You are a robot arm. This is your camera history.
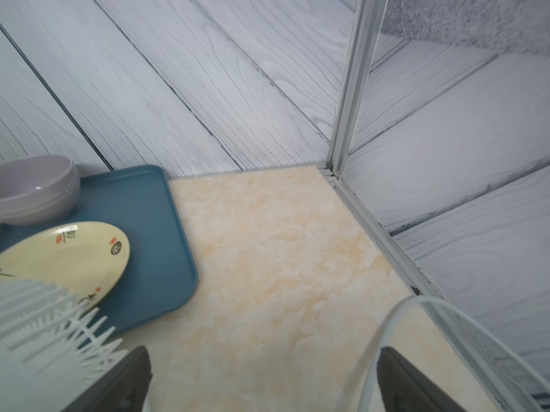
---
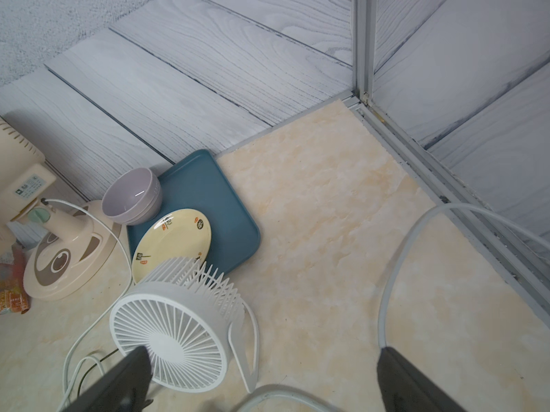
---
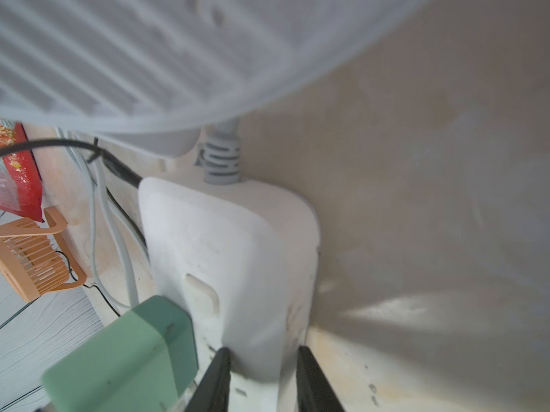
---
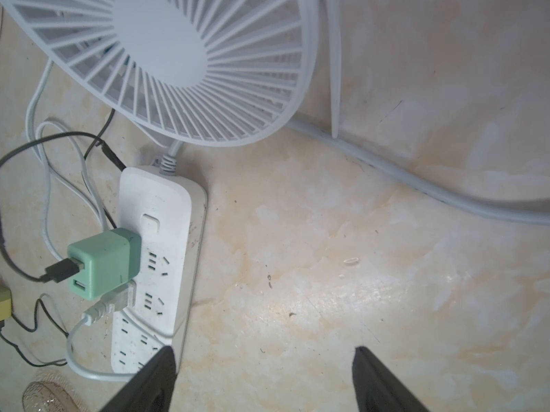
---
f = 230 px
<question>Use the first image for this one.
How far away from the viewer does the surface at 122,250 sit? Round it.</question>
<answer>About 10 in.</answer>
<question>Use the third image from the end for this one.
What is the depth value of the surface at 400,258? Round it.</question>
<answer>That's 11 in.</answer>
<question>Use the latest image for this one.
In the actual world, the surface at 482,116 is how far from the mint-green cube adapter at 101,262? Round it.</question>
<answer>Approximately 10 in.</answer>
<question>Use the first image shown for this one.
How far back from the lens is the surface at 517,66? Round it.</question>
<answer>10 in from the camera.</answer>
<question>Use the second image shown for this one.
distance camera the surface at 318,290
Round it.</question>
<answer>I'd estimate 12 in.</answer>
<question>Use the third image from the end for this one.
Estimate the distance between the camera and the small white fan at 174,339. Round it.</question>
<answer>Close to 8 in.</answer>
